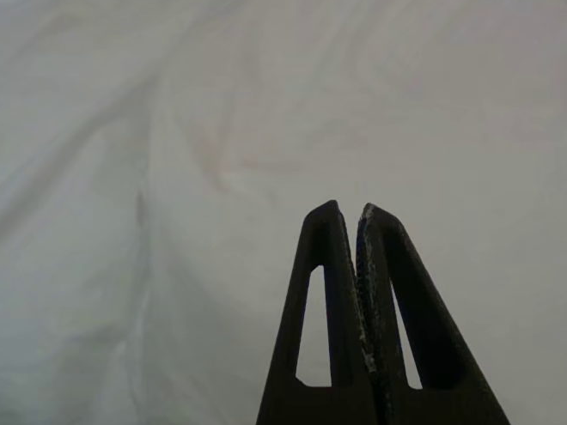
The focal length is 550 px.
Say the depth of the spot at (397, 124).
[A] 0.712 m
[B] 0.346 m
B
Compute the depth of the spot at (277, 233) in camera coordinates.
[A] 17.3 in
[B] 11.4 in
B
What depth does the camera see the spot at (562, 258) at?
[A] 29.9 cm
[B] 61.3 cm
A
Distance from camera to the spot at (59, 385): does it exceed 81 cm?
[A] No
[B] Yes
A
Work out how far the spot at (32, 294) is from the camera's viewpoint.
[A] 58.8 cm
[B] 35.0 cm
B
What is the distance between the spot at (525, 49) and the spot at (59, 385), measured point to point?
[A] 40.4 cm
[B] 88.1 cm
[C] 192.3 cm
A
